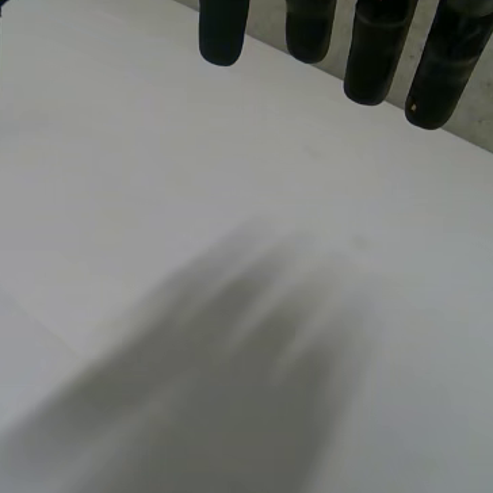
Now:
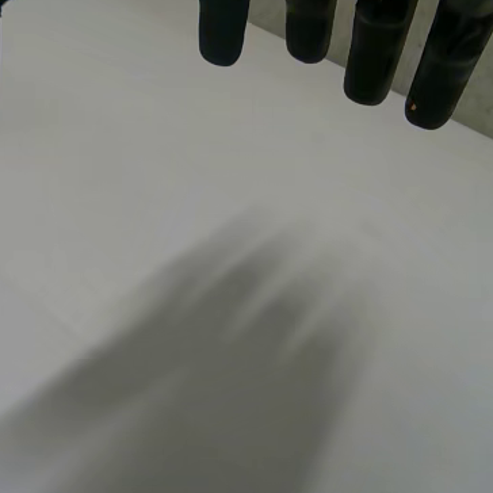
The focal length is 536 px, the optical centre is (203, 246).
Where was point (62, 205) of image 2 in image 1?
[60, 218]
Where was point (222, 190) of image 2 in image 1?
[219, 202]
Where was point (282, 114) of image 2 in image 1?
[277, 125]
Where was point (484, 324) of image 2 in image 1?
[477, 335]
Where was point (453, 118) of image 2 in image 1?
[448, 124]
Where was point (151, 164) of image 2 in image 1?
[147, 177]
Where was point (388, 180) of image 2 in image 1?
[381, 192]
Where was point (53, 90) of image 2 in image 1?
[50, 102]
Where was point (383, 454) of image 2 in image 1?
[380, 466]
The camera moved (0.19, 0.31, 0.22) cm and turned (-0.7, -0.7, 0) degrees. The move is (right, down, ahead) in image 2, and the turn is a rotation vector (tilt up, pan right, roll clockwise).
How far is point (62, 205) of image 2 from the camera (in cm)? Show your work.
In image 1: (60, 218)
Lens distortion: small
Without the rotation = (60, 218) rotated by (0.7, 0.7, 0) degrees = (67, 212)
Shift in y = 212 - 205 = 7 px, too small to triangulate
Depth ≈ 26.8 cm
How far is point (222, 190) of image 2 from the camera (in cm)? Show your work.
In image 1: (219, 202)
Lens distortion: small
Without the rotation = (219, 202) rotated by (0.7, 0.7, 0) degrees = (226, 195)
Shift in y = 195 - 190 = 5 px, too small to triangulate
Depth ≈ 32.0 cm
